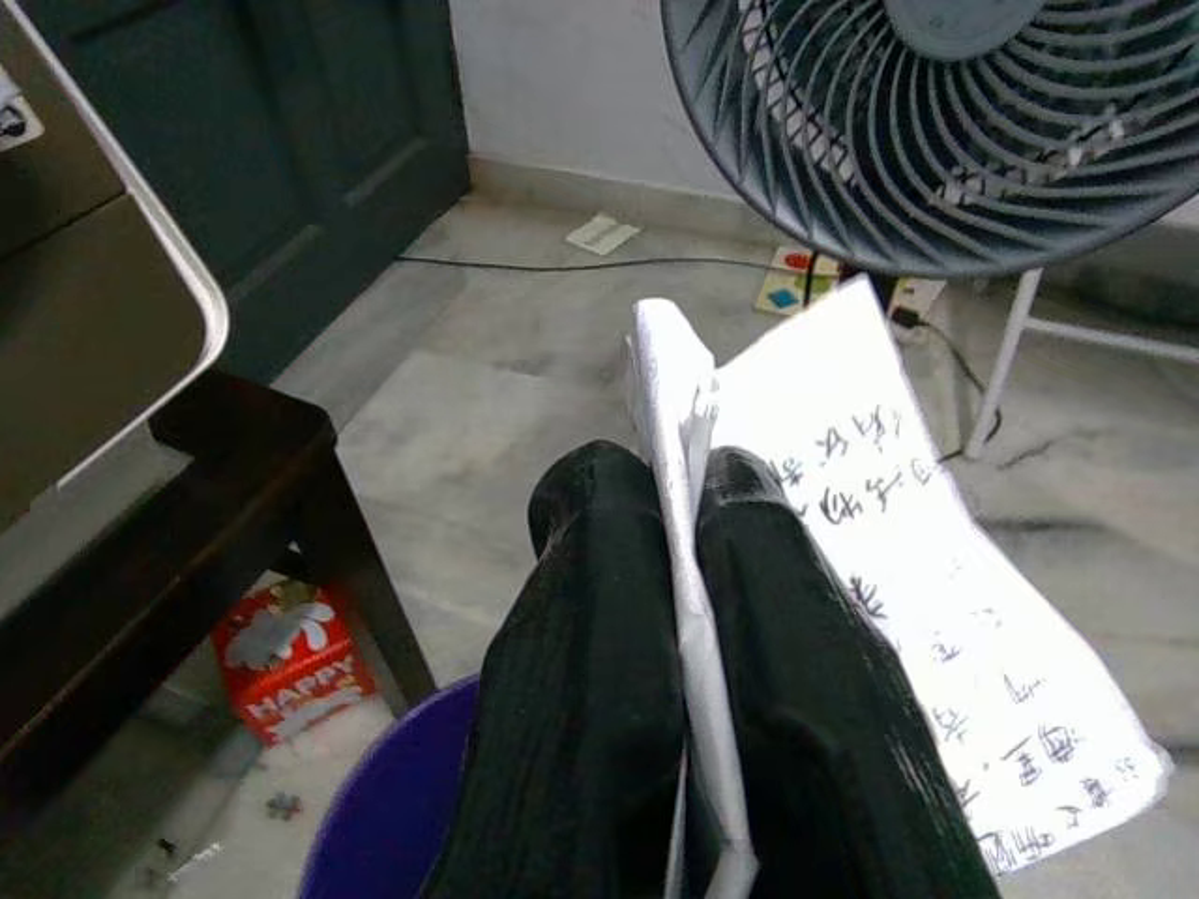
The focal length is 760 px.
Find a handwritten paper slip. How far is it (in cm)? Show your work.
Location: (1051, 759)
Opposite edges: (770, 331), (1087, 835)
Size in the image = sqrt((1087 - 770)**2 + (835 - 331)**2) = 595 px
Real size ~ 7.8 cm
Depth = focal length * real size / size in the image = 760 * 7.8 / 595 = 10.0 cm
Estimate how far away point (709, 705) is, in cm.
6.2
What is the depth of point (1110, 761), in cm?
9.9
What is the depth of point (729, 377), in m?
0.109
